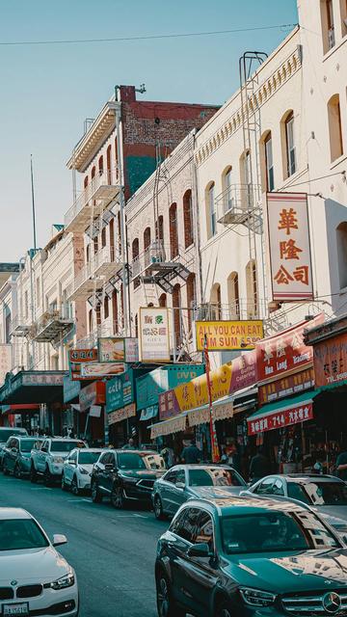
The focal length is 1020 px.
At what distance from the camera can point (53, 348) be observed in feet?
205

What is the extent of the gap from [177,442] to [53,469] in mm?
4972

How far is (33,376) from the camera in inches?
2203

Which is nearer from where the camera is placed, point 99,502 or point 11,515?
point 11,515

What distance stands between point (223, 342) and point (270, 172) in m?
5.33

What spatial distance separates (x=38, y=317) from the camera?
65625 mm

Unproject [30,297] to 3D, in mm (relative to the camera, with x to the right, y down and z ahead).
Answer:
(-9691, -750, 68750)

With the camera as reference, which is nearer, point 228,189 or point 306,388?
point 306,388

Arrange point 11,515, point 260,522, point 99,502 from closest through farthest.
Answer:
1. point 260,522
2. point 11,515
3. point 99,502

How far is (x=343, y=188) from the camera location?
2466cm

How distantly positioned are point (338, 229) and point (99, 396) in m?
23.9

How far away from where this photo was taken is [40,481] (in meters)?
39.6

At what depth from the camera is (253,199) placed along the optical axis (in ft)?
101

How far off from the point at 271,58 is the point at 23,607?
22.0m

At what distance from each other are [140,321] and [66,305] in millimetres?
22586

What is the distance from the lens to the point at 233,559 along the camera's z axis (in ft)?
32.6

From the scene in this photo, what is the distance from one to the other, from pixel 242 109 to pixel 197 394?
354 inches

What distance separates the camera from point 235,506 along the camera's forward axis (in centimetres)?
1088

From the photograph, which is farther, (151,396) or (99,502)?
(151,396)

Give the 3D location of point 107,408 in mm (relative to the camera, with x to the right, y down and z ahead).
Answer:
(-2991, 4519, 46000)

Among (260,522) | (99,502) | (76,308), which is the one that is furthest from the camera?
(76,308)

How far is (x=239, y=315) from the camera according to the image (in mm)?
32312

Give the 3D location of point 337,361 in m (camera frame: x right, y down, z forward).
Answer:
(3.51, 1.12, 21.69)
